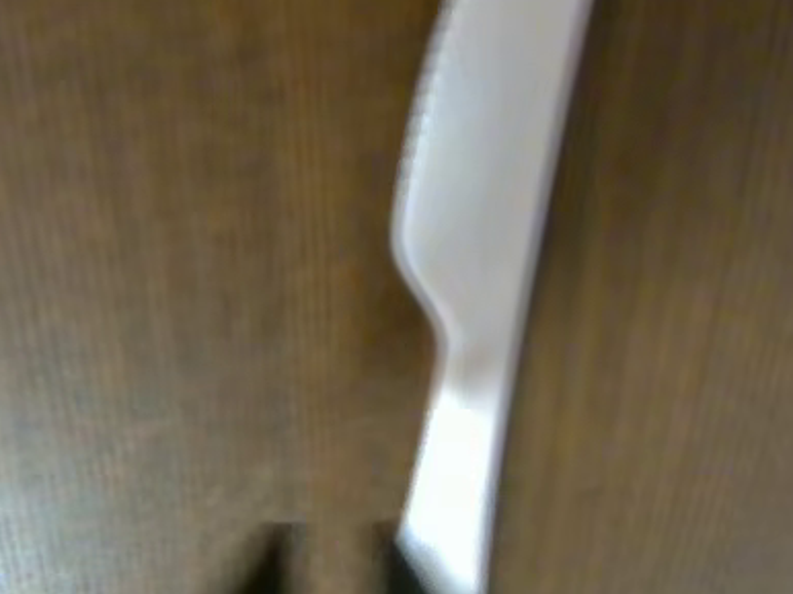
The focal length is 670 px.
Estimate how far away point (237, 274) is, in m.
0.107
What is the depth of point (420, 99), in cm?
10.2
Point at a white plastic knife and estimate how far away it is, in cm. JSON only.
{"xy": [506, 50], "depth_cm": 10.1}
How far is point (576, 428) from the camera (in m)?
0.128
